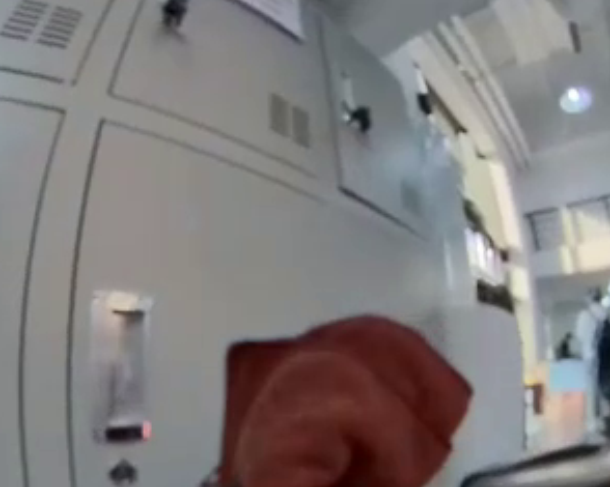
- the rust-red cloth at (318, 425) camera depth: 0.087m
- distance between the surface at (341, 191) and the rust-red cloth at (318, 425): 0.377m
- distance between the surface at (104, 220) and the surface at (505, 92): 6.255m
